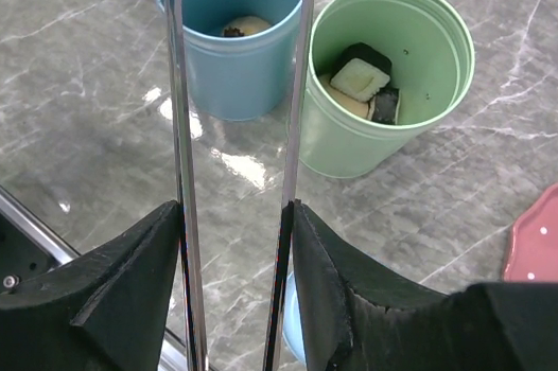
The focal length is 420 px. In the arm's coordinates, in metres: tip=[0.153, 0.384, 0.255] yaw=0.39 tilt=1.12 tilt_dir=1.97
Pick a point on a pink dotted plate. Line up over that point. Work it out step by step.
Pink dotted plate: pixel (545, 232)
Spot straight below the gripper: (251, 244)
Gap right in the picture ≈ 0.271 m
Gap up in the picture ≈ 0.010 m
Picture right, in the arm's axes = (cos(yaw), sin(yaw)) = (cos(0.39), sin(0.39)) = (0.925, 0.380)
Picture up, in the arm's axes = (-sin(yaw), cos(yaw)) = (-0.380, 0.925)
Move = gap right × picture right + gap up × picture up = 0.271 × (0.925, 0.380) + 0.010 × (-0.380, 0.925) = (0.247, 0.112) m
New position = tip + move = (0.153, 0.384) + (0.247, 0.112) = (0.400, 0.496) m
Distance to move = √(0.247² + 0.112²) = 0.271 m
Already lined up (within 0.02 m)? 0.271 ≥ 0.02, so no
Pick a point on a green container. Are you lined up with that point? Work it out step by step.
Green container: pixel (404, 20)
Spot straight below the gripper: (251, 244)
Gap right in the picture ≈ 0.115 m
Gap up in the picture ≈ 0.155 m
Picture right, in the arm's axes = (cos(yaw), sin(yaw)) = (cos(0.39), sin(0.39)) = (0.925, 0.380)
Picture up, in the arm's axes = (-sin(yaw), cos(yaw)) = (-0.380, 0.925)
Move = gap right × picture right + gap up × picture up = 0.115 × (0.925, 0.380) + 0.155 × (-0.380, 0.925) = (0.047, 0.187) m
New position = tip + move = (0.153, 0.384) + (0.047, 0.187) = (0.200, 0.571) m
Distance to move = √(0.047² + 0.187²) = 0.193 m
Lined up (within 0.02 m)? 0.193 ≥ 0.02, so no
